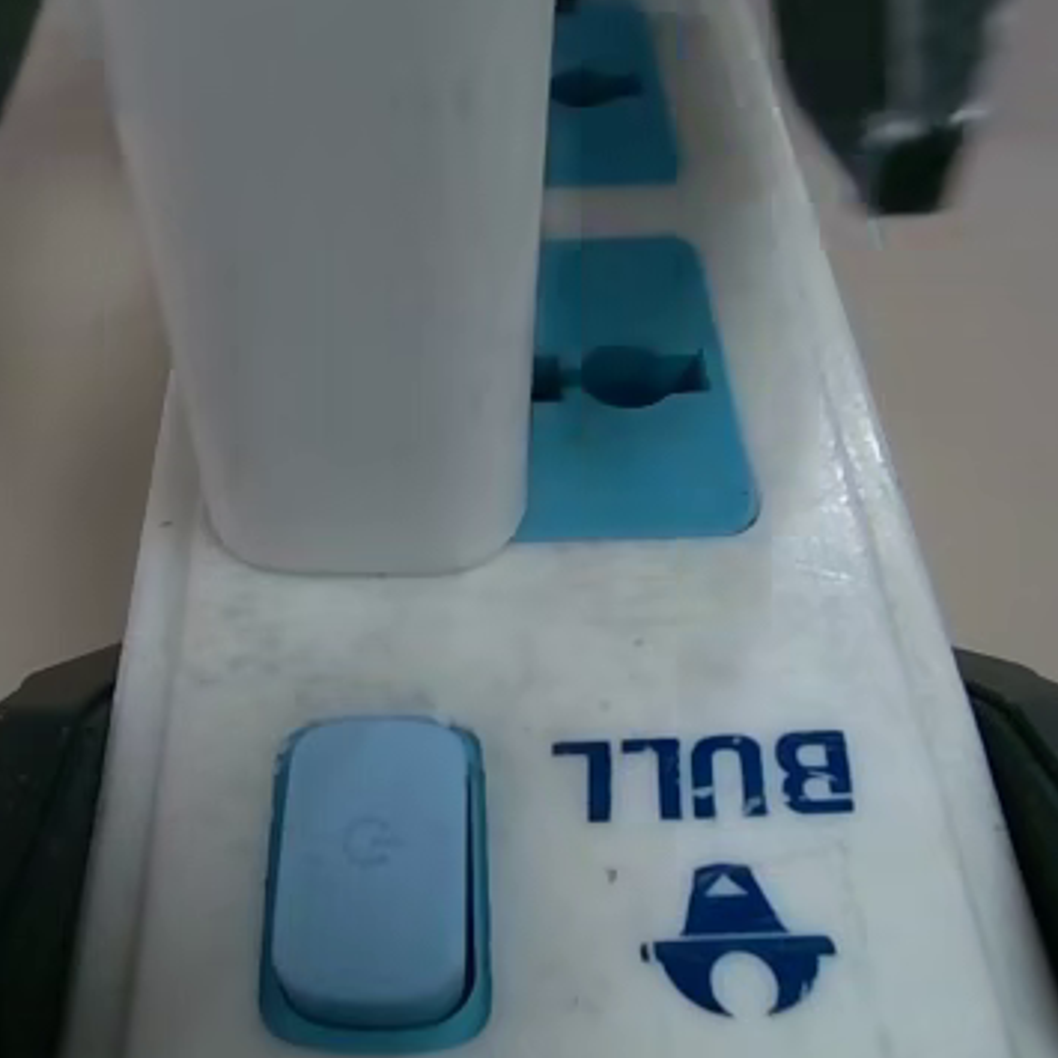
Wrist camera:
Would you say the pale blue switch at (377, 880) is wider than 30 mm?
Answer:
no
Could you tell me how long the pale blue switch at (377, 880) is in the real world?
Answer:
about 1.9 cm
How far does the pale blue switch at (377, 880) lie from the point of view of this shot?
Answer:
about 6.7 cm
